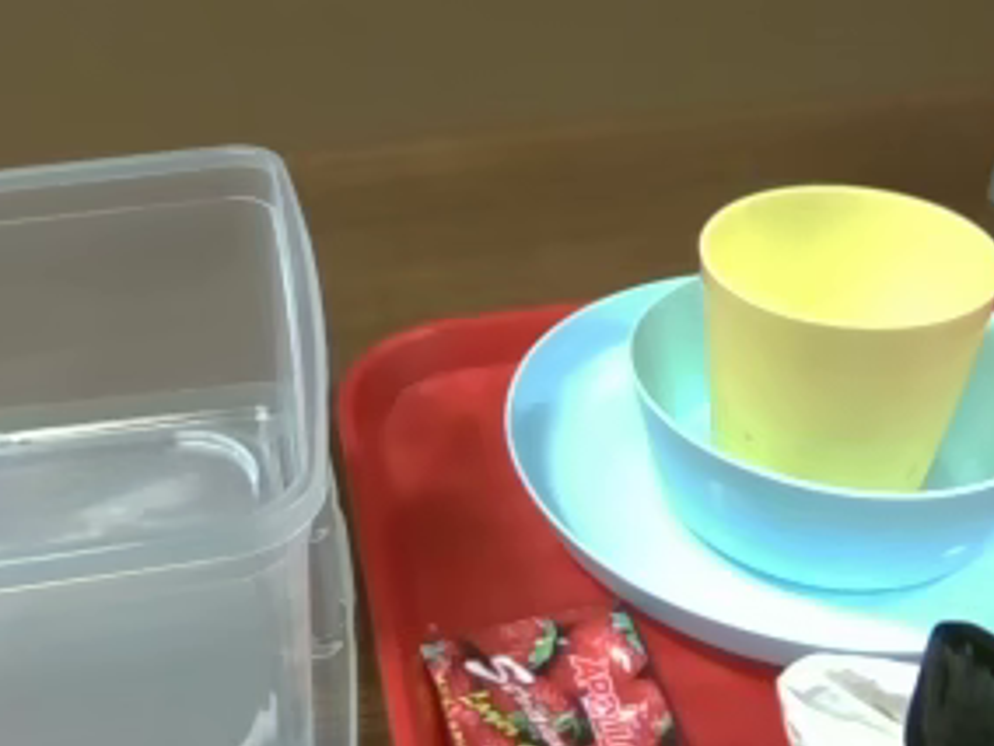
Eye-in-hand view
width across the cup located at (852,274):
6.7 centimeters
